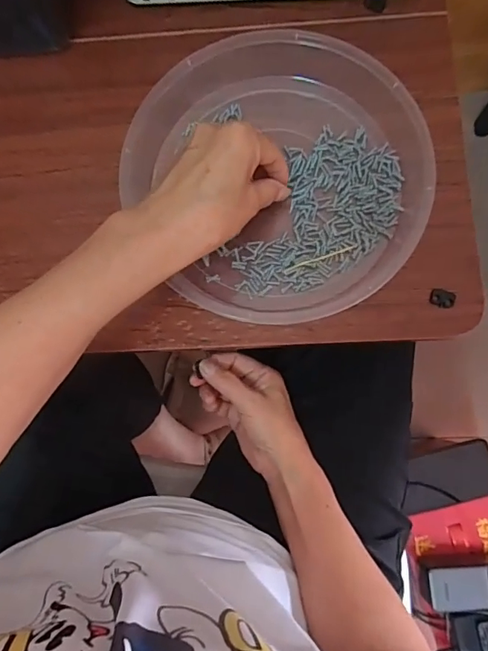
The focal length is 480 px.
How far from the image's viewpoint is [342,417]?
0.459 m

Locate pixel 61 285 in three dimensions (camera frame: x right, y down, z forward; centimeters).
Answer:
(-10.7, -2.3, 27.8)

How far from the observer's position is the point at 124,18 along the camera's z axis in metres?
0.434

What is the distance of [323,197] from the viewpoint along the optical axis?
1.277 ft

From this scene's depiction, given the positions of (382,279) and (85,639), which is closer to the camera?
(85,639)

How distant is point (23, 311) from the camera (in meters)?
0.271

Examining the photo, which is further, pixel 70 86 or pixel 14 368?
pixel 70 86

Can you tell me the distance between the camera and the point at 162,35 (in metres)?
0.441

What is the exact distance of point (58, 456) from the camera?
492mm

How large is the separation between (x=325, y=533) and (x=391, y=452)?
11.1cm

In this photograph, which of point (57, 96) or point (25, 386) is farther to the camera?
point (57, 96)

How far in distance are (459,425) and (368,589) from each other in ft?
1.870

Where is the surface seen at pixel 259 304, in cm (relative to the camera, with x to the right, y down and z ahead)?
(1.2, -1.7, 37.4)

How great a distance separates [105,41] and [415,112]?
11.35 inches

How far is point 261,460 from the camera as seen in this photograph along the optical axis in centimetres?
42.8

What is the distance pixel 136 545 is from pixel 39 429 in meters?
0.192

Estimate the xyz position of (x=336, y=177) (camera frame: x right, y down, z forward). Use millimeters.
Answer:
(76, -122, 392)

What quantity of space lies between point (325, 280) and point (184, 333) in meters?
0.122

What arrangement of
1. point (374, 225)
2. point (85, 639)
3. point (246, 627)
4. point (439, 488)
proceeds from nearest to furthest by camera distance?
1. point (85, 639)
2. point (246, 627)
3. point (374, 225)
4. point (439, 488)

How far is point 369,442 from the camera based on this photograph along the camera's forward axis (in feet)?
1.480

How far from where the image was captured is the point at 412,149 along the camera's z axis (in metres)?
0.372

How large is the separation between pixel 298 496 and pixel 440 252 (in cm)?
23.2

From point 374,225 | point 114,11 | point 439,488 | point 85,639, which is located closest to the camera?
point 85,639
